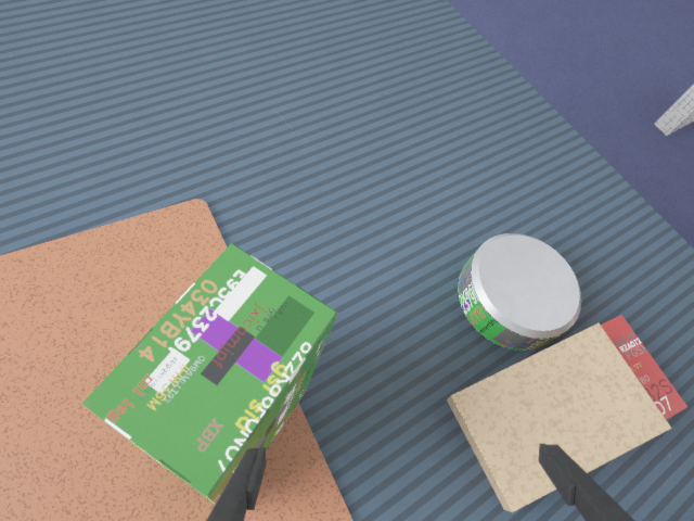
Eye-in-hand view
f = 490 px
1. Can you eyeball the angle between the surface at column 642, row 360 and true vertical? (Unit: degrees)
~90°
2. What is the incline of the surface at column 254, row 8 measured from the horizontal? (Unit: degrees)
~0°
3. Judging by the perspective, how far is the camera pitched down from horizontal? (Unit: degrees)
~59°
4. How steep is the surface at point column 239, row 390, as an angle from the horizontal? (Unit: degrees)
~0°
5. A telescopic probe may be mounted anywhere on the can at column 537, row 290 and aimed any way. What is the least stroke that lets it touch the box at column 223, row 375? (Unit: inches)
~5 inches
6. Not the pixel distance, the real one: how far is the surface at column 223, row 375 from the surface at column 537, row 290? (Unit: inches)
~10 inches
